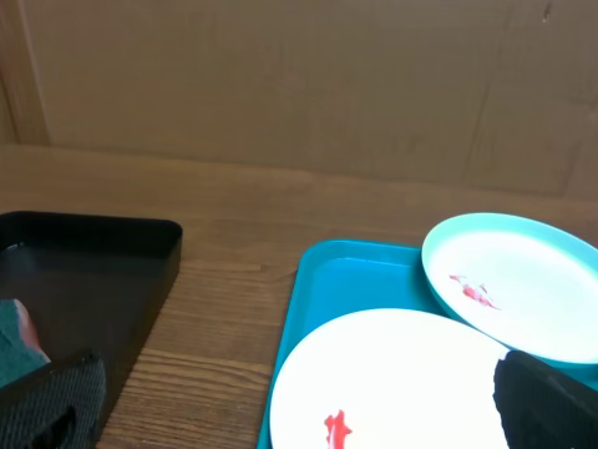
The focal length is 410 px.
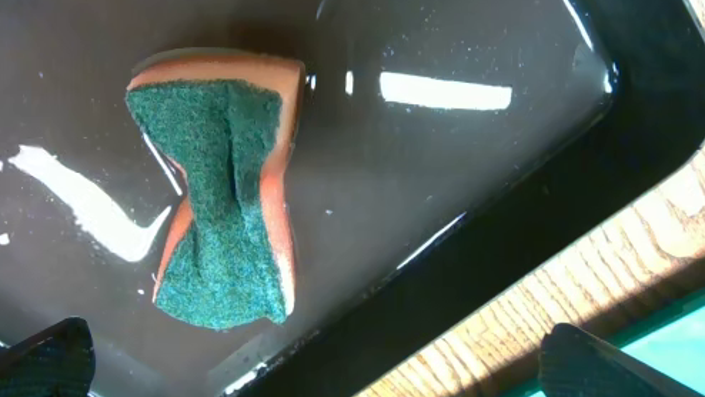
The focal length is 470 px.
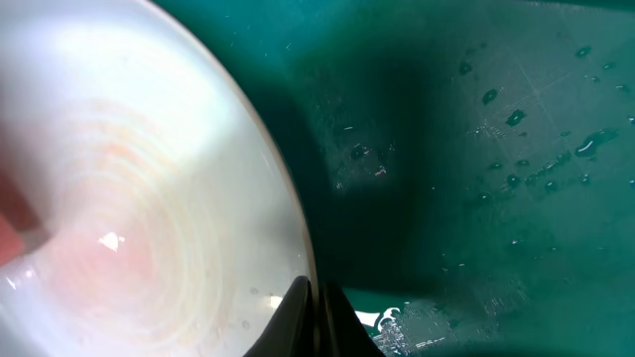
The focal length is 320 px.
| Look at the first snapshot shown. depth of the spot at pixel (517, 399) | 8.6 cm. |
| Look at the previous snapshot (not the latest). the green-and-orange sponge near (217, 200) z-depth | 14.1 cm. |
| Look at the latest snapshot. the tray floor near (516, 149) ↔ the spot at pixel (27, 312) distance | 19.8 cm. |
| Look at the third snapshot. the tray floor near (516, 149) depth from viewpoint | 8.4 cm. |
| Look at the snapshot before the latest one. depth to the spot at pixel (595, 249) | 21.3 cm. |
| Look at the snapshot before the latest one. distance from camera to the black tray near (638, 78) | 16.1 cm. |
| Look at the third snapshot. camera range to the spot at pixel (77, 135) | 11.5 cm. |
